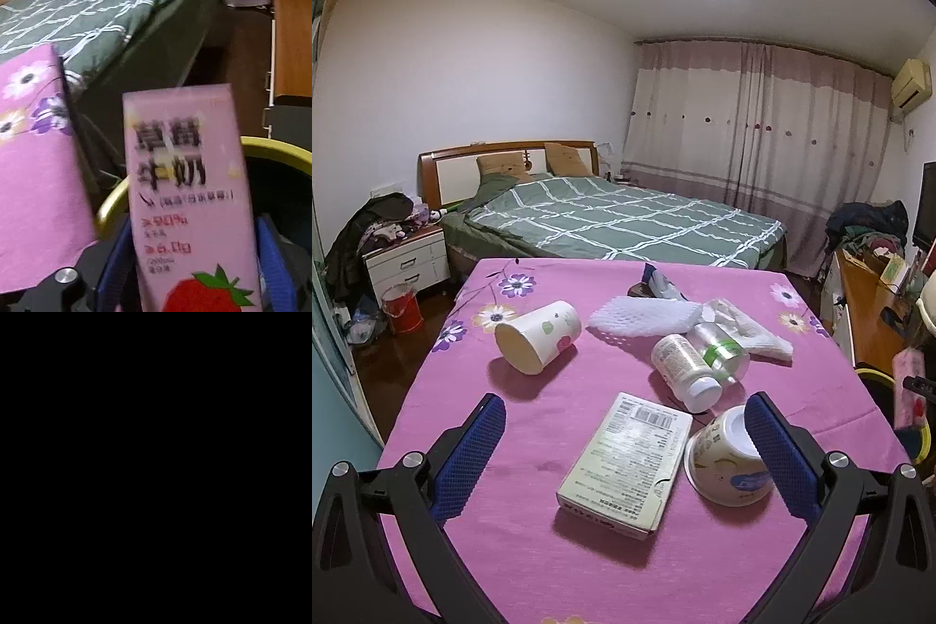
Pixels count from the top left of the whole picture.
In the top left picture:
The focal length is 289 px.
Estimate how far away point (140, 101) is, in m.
0.12
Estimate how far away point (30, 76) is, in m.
0.33
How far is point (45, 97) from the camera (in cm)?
29.2
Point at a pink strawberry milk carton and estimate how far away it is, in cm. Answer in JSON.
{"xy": [192, 218], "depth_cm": 10.9}
